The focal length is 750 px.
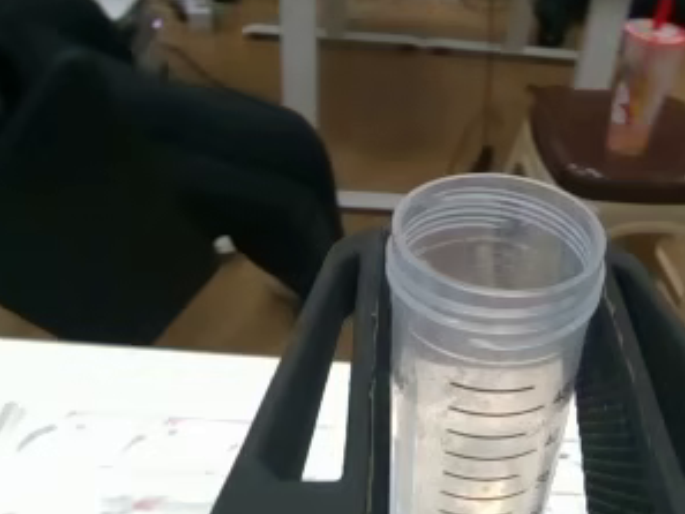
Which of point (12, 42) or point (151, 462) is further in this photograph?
point (12, 42)

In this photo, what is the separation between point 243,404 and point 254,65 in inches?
81.12

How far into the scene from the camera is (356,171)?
6.174ft

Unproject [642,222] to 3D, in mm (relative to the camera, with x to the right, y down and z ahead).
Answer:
(433, -50, 1042)

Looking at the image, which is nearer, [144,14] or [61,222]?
[61,222]

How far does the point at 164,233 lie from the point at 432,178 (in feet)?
3.477

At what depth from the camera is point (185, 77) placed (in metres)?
2.251

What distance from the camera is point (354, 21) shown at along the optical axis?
2629mm

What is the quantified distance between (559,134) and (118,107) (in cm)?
62.8

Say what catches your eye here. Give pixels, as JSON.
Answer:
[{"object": "tube", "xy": [483, 441]}]

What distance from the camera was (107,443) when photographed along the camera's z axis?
36.7 centimetres

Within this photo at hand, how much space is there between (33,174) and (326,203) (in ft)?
1.351

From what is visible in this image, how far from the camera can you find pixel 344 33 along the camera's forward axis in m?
2.491

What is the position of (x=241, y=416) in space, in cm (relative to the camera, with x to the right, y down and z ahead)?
(-4.9, 8.0, 37.8)

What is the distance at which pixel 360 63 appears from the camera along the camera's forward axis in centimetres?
237.2

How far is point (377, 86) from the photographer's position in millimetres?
2247

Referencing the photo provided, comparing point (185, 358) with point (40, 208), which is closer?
point (185, 358)

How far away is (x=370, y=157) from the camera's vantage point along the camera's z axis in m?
1.933
